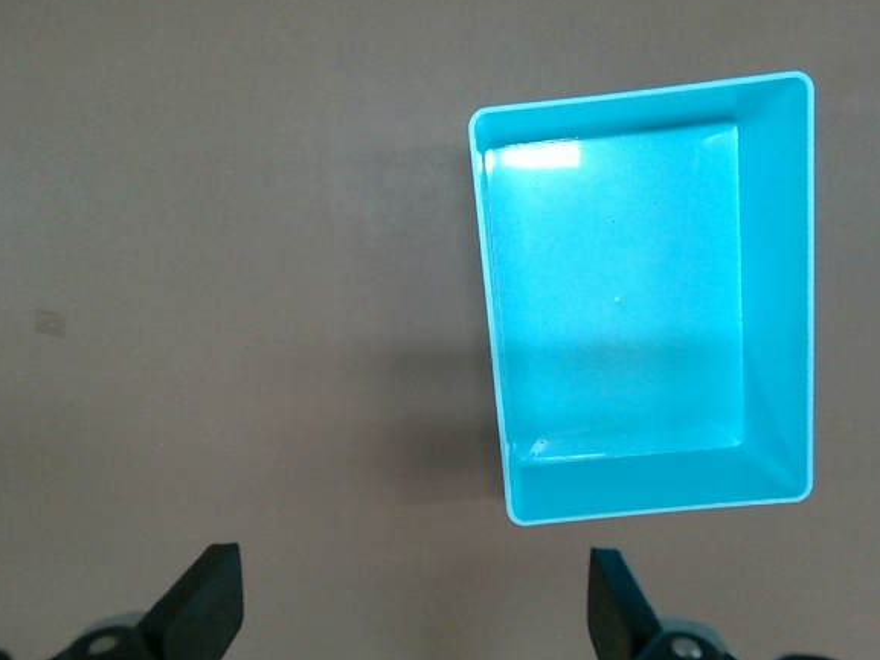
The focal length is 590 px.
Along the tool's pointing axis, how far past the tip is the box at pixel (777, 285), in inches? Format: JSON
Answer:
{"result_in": 12.4}
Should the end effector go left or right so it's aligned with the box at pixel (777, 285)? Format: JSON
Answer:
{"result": "right"}
